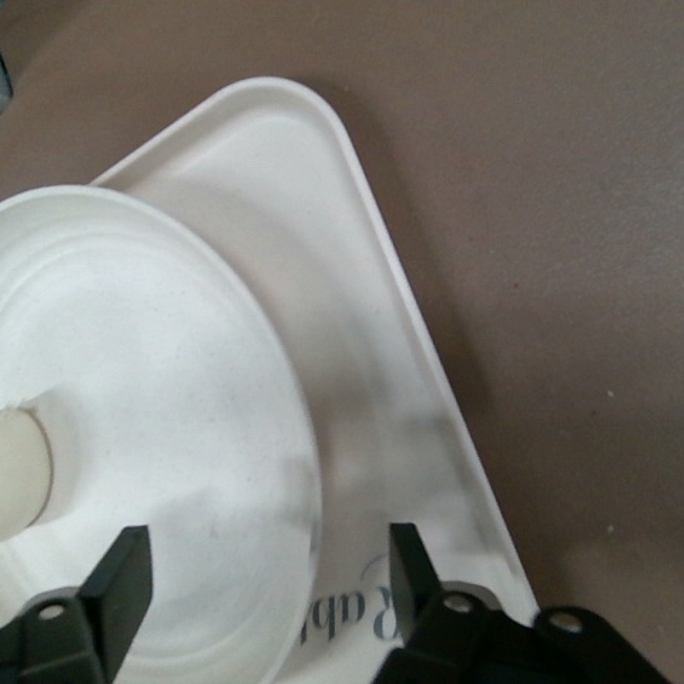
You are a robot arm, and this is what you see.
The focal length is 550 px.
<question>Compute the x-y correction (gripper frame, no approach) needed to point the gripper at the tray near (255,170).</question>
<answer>0.6 centimetres to the left, 11.5 centimetres up</answer>
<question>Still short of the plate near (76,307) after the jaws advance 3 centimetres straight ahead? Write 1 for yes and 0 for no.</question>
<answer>1</answer>
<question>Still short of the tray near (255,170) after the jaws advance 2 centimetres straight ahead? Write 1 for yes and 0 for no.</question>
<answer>1</answer>
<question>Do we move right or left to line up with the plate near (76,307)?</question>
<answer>left</answer>
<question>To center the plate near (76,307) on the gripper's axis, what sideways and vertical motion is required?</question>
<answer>7.9 centimetres to the left, 6.8 centimetres up</answer>
